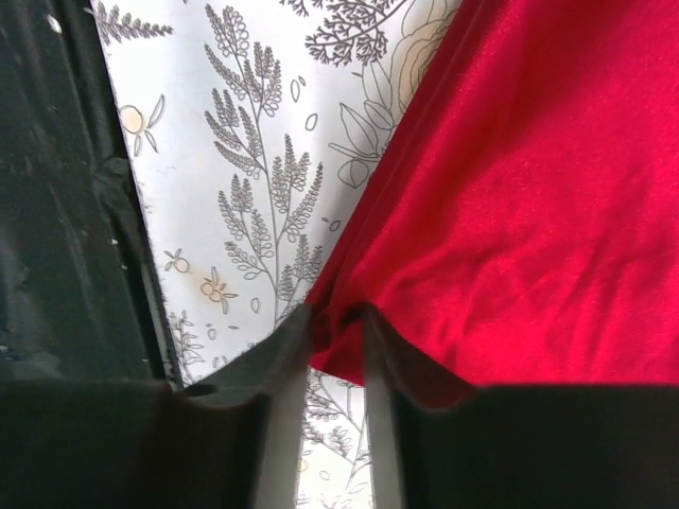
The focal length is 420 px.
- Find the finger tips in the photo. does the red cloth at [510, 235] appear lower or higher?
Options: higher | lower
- higher
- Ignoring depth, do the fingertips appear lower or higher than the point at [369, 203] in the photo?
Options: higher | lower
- lower
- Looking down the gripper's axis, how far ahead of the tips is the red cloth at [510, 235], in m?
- 0.012 m.
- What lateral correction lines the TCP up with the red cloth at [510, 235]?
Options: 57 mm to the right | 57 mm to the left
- 57 mm to the right
